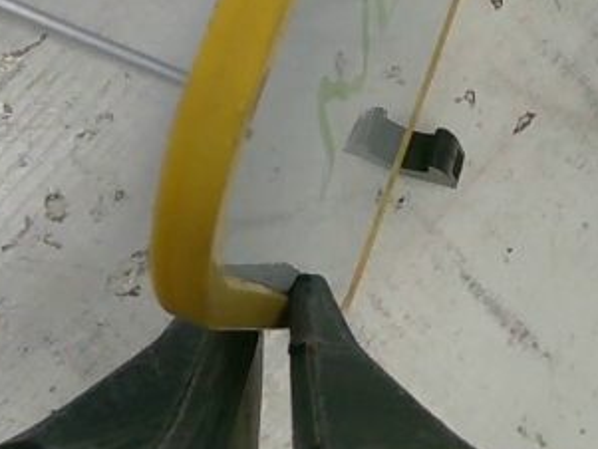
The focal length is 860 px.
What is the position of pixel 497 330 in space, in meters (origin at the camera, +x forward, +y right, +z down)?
(0.311, 0.071, 0.038)

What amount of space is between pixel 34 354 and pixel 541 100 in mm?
197

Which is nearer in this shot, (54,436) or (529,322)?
(54,436)

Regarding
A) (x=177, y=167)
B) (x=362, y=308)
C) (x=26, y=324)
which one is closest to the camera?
(x=177, y=167)

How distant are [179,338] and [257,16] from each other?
0.184 ft

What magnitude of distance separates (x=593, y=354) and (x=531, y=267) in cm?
4.2

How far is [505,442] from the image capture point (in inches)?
12.31

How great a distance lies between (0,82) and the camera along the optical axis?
261mm

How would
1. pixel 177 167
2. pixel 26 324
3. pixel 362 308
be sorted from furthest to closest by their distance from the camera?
pixel 362 308
pixel 26 324
pixel 177 167

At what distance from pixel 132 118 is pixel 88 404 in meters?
0.19

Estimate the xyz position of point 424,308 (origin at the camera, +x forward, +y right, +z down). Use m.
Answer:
(0.302, 0.044, 0.029)

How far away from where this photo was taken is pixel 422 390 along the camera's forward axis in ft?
0.99

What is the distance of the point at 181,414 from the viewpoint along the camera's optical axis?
8.8cm

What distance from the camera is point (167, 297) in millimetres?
79

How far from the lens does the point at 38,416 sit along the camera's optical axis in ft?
0.87

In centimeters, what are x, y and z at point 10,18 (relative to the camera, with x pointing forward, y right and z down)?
(26.1, -8.8, -6.3)

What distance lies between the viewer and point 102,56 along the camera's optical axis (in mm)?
269

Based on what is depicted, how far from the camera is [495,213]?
31.0cm

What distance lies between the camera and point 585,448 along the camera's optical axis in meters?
0.32

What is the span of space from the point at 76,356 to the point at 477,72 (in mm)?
168

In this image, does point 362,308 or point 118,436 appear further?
point 362,308

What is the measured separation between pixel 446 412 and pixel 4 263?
0.16m

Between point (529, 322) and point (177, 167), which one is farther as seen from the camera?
point (529, 322)
